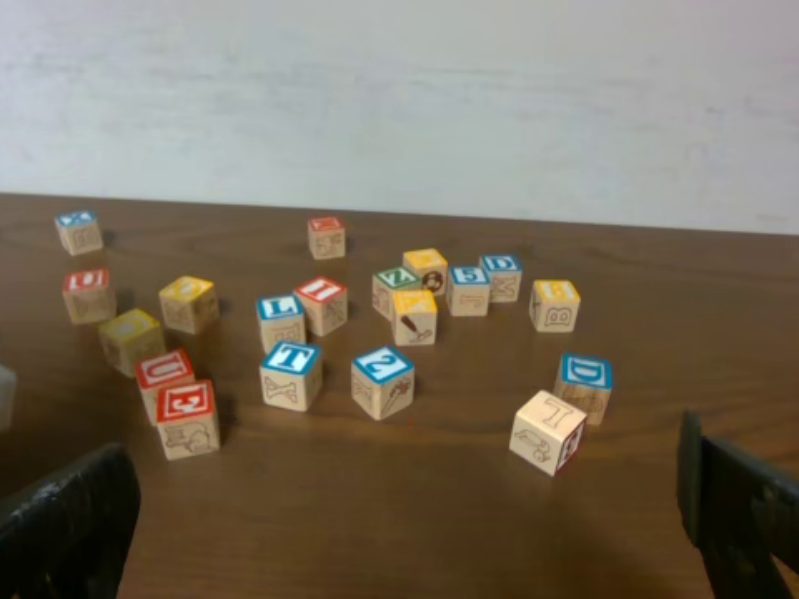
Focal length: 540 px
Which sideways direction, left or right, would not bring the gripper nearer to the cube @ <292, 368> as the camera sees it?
right
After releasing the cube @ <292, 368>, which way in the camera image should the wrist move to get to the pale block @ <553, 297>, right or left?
right
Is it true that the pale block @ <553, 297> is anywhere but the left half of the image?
yes
